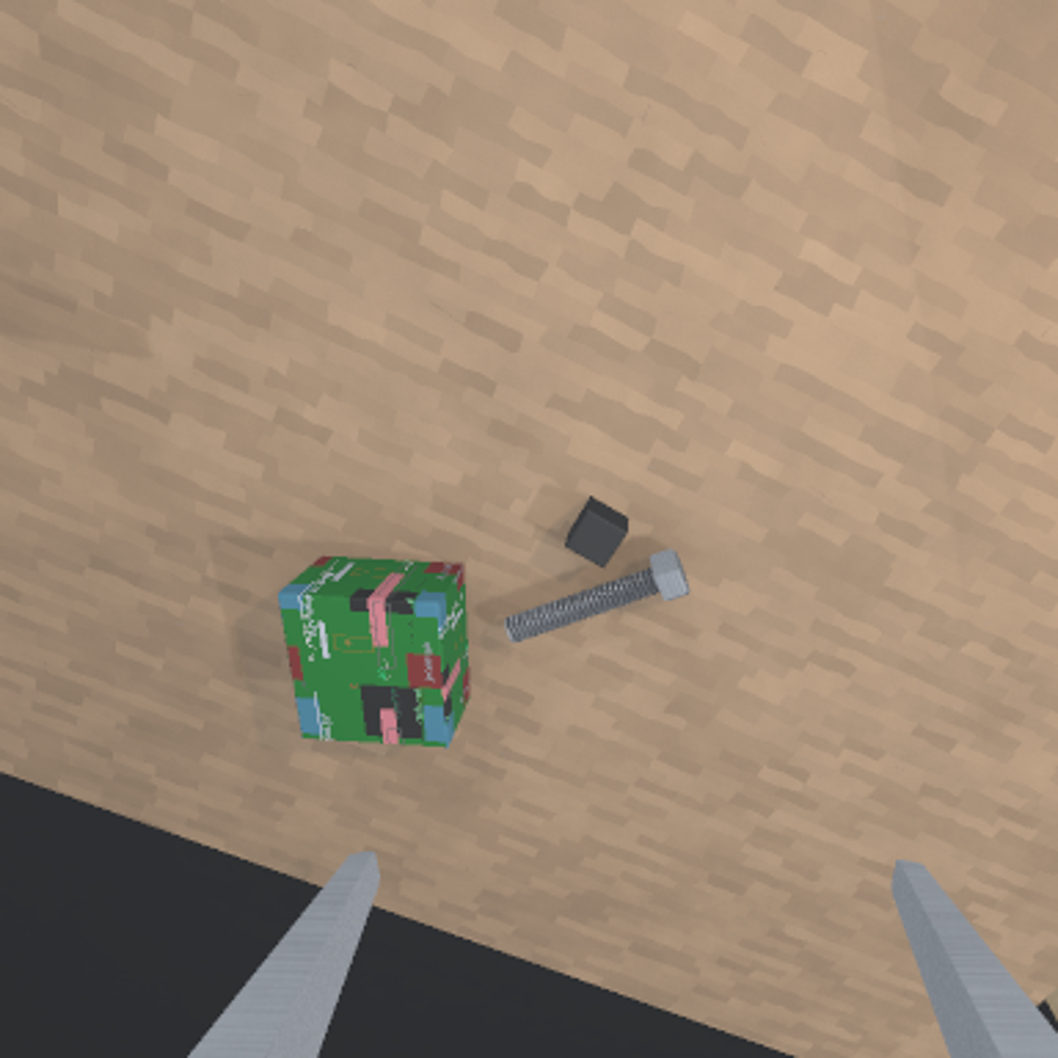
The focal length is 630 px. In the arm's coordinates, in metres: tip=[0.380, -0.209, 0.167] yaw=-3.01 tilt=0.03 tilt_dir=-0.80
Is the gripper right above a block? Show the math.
Block: pixel (596, 533)
Where the gripper would land: (640, 510)
Gap right in the image ≈ -0.022 m
Gap up in the image ≈ -0.004 m
Image right, in the arm's axes = (cos(yaw), sin(yaw)) = (cos(-3.01), sin(-3.01)) = (-0.991, -0.131)
Image up, in the arm's axes = (-sin(yaw), cos(yaw)) = (0.131, -0.991)
Move = gap right · image right + gap up · image up = -0.022 · (-0.991, -0.131) + (-0.004) · (0.131, -0.991) = (0.021, 0.007) m
New position = tip + move = (0.380, -0.209) + (0.021, 0.007) = (0.401, -0.202) m
Distance to move = √(0.021² + 0.007²) = 0.022 m
Lined up (within 0.02 m)? 0.022 ≥ 0.02, so no
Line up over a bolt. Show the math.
Bolt: pixel (602, 599)
Where the gripper would land: (640, 510)
Gap right in the image ≈ -0.020 m
Gap up in the image ≈ -0.044 m
Image right, in the arm's axes = (cos(yaw), sin(yaw)) = (cos(-3.01), sin(-3.01)) = (-0.991, -0.131)
Image up, in the arm's axes = (-sin(yaw), cos(yaw)) = (0.131, -0.991)
Move = gap right · image right + gap up · image up = -0.020 · (-0.991, -0.131) + (-0.044) · (0.131, -0.991) = (0.014, 0.046) m
New position = tip + move = (0.380, -0.209) + (0.014, 0.046) = (0.394, -0.163) m
Distance to move = √(0.014² + 0.046²) = 0.048 m
Lined up already (within 0.02 m)? 0.048 ≥ 0.02, so no
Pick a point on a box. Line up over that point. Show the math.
Box: pixel (378, 648)
Where the gripper would land: (640, 510)
Gap right in the image ≈ -0.133 m
Gap up in the image ≈ -0.058 m
Image right, in the arm's axes = (cos(yaw), sin(yaw)) = (cos(-3.01), sin(-3.01)) = (-0.991, -0.131)
Image up, in the arm's axes = (-sin(yaw), cos(yaw)) = (0.131, -0.991)
Move = gap right · image right + gap up · image up = -0.133 · (-0.991, -0.131) + (-0.058) · (0.131, -0.991) = (0.124, 0.075) m
New position = tip + move = (0.380, -0.209) + (0.124, 0.075) = (0.504, -0.134) m
Distance to move = √(0.124² + 0.075²) = 0.145 m
Lined up already (within 0.02 m)? 0.145 ≥ 0.02, so no
